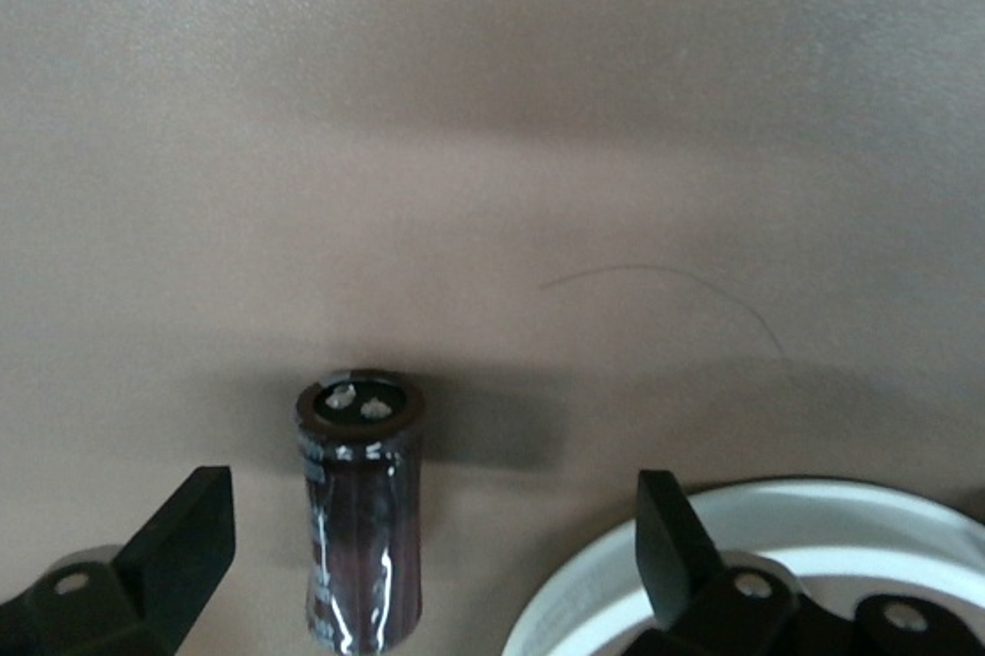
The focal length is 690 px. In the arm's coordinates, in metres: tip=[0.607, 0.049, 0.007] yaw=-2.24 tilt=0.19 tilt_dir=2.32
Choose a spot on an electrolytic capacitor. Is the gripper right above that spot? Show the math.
Electrolytic capacitor: at (359, 510)
Where the gripper would land: (439, 471)
Offset right in the picture ≈ -0.014 m
Offset up in the picture ≈ 0.010 m (as if seen from straight overhead; perspective puts the point's pixel below the landing spot)
Picture right, in the arm's axes = (cos(yaw), sin(yaw)) = (cos(-2.24), sin(-2.24)) = (-0.620, -0.784)
Picture up, in the arm's axes = (-sin(yaw), cos(yaw)) = (0.784, -0.620)
Move = offset right · picture right + offset up · picture up = -0.014 · (-0.620, -0.784) + 0.010 · (0.784, -0.620) = (0.017, 0.005) m
Target = tip + move = (0.607, 0.049) + (0.017, 0.005) = (0.624, 0.054) m
Distance to move = √(0.017² + 0.005²) = 0.018 m
Lined up (within 0.02 m)? 0.018 < 0.02, so yes
